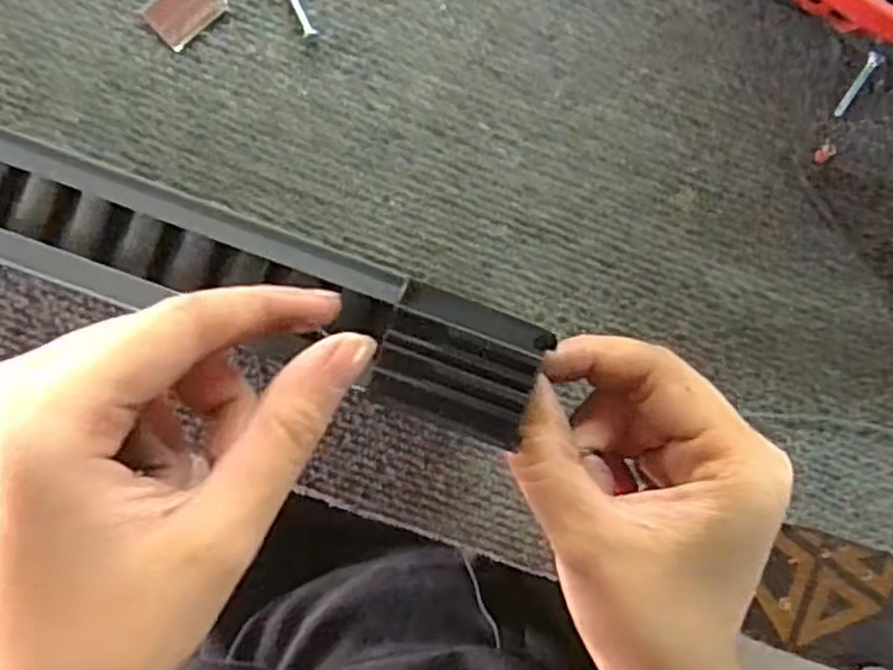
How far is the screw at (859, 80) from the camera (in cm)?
32.8
